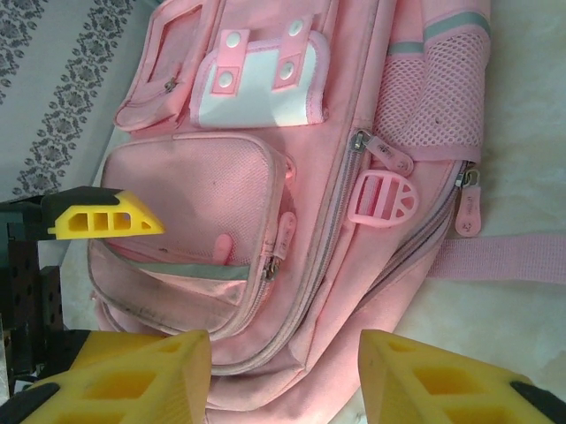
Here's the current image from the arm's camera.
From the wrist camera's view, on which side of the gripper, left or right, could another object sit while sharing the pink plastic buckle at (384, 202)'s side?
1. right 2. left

1. right

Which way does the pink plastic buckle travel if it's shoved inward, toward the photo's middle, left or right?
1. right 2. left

2. left

